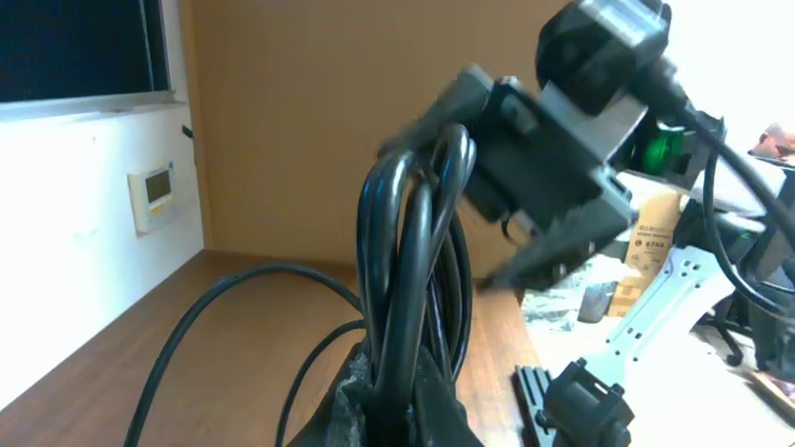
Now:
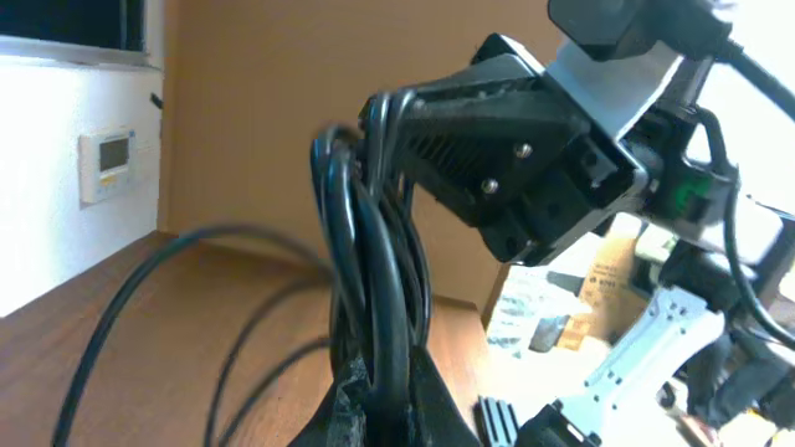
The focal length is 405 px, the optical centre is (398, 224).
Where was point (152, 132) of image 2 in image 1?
[187, 160]
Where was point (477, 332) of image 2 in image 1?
[513, 308]
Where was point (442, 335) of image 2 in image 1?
[479, 315]
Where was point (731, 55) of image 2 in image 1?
moved
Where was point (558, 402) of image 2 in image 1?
[582, 360]
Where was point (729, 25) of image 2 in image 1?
moved
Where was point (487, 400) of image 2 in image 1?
[524, 369]
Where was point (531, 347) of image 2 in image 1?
[579, 318]
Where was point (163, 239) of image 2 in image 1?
[211, 256]
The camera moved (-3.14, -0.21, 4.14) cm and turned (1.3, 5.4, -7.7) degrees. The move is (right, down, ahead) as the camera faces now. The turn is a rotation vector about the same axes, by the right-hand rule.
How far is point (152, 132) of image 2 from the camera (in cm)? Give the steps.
Same point in image 1: (187, 160)
Lens distortion: small
Without the rotation = (187, 160) rotated by (-1.3, -5.4, 7.7) degrees = (148, 134)
Shift in x = 148 - 152 = -4 px, too small to triangulate
Depth by eye ≈ 86.4 cm
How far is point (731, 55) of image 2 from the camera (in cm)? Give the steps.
Same point in image 1: it moved, so can't triangulate
Depth by eye ≈ 16.3 cm
